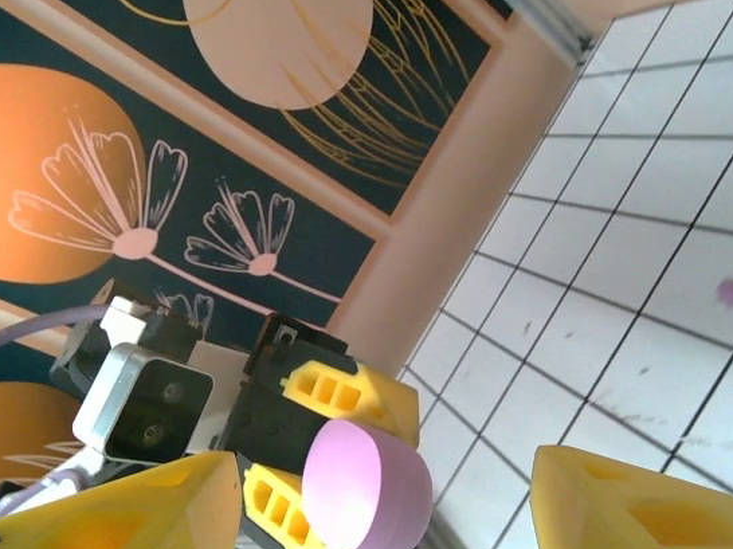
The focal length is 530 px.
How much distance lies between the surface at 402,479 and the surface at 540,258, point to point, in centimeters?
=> about 54.8 centimeters
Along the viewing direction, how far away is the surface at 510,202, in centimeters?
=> about 77.3 centimeters
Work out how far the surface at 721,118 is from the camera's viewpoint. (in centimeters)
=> about 54.2 centimeters
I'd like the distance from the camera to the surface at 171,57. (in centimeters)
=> about 66.4 centimeters
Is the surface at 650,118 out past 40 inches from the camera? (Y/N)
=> N
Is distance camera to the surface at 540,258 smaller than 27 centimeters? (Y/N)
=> N
